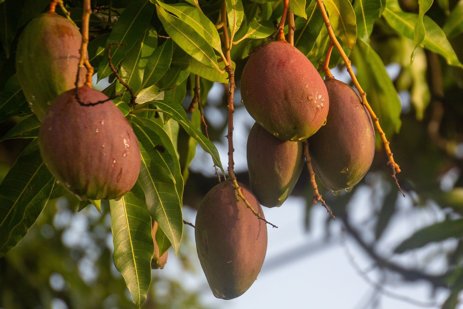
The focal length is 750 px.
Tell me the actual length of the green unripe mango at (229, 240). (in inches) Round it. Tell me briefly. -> In real life, the green unripe mango at (229, 240) is about 5 inches long.
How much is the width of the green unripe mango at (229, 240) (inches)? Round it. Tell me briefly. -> The green unripe mango at (229, 240) is roughly 3 inches across.
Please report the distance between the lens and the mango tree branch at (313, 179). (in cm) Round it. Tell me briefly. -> The mango tree branch at (313, 179) has a depth from the camera of 78 centimeters.
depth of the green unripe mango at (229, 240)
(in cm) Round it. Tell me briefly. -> Measured from the camera, the green unripe mango at (229, 240) is 75 centimeters away.
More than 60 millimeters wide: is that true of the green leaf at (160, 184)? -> no
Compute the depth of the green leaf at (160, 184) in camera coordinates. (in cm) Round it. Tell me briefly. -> Measured from the camera, the green leaf at (160, 184) is 79 centimeters away.
